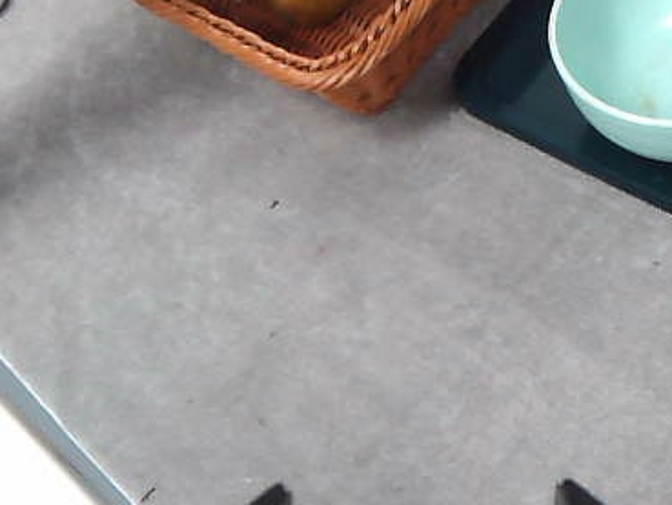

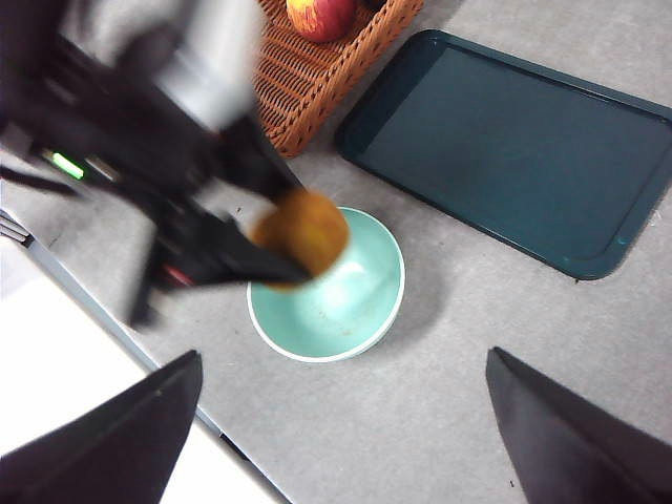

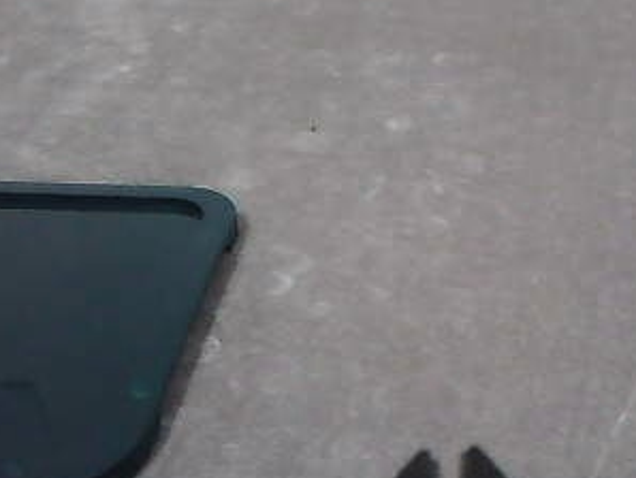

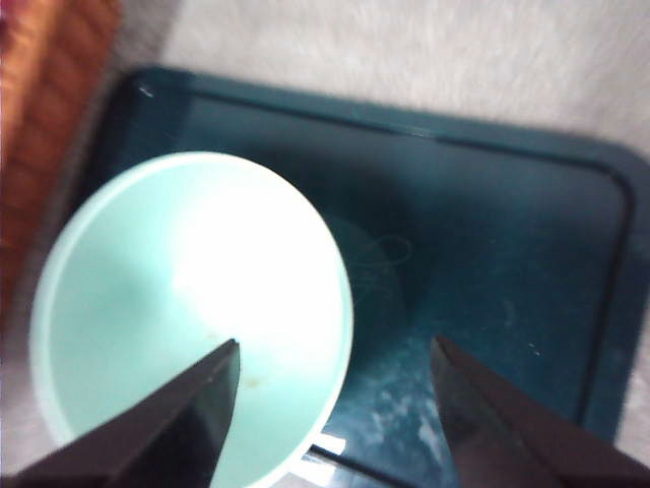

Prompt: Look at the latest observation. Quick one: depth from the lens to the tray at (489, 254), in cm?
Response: ~18.9 cm.

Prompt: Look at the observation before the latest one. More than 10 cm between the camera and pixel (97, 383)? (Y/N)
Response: Y.

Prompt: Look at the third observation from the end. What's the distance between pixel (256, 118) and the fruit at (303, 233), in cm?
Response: ~6.7 cm.

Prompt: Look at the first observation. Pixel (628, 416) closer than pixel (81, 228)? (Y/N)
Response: Y.

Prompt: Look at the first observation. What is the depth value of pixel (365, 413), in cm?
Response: ~36.0 cm.

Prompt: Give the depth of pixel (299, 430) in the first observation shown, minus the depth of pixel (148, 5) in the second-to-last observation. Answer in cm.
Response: -23.8 cm.

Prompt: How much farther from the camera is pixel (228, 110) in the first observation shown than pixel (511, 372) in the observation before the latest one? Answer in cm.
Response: 18.3 cm.

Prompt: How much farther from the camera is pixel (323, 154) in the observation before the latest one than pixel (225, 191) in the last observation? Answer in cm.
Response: 25.5 cm.

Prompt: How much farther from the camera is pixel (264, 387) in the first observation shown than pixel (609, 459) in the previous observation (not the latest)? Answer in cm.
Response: 11.2 cm.

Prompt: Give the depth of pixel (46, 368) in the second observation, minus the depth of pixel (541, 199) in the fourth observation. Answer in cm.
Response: 25.7 cm.

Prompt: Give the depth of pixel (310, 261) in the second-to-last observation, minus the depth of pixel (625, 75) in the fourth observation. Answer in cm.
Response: 17.9 cm.

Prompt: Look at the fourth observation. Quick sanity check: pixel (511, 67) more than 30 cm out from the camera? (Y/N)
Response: N.

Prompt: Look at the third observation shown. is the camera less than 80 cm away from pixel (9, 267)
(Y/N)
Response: Y.

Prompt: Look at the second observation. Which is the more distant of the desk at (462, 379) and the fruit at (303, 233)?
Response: The desk.

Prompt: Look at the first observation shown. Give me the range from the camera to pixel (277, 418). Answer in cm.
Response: ~37.5 cm.

